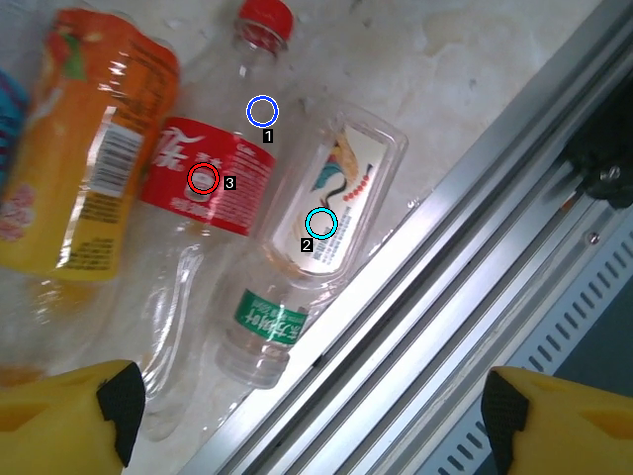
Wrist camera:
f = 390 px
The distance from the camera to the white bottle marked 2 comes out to 20 cm.
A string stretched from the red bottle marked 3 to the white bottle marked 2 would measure 6 cm.
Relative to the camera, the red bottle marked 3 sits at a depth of 18 cm.
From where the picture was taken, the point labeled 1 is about 25 cm away.
